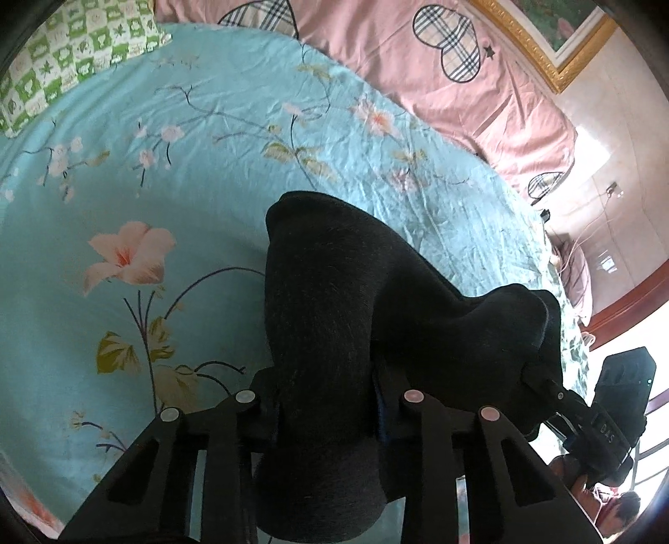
hey which is further back, the surface at x=261, y=186 or the surface at x=238, y=295 surface at x=261, y=186
the surface at x=367, y=65 vs the surface at x=202, y=97, which is further away surface at x=367, y=65
Give an estimate of the distance between the surface at x=202, y=97 and the surface at x=440, y=386. I need it in centimetres. Just the number. 36.7
Say which is nearer to the lens: the surface at x=444, y=261 or the surface at x=408, y=114. surface at x=444, y=261
Work out how far the surface at x=440, y=386 is from the camera's viewpoint. I need it in centimetres. Just the number. 12.3
